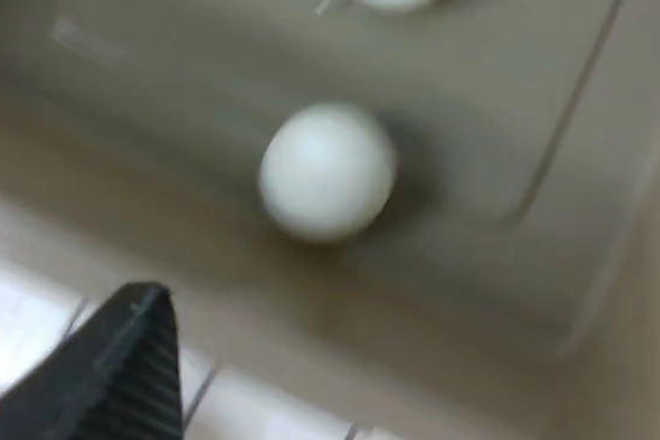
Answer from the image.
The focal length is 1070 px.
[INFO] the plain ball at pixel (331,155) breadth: 4.3 centimetres
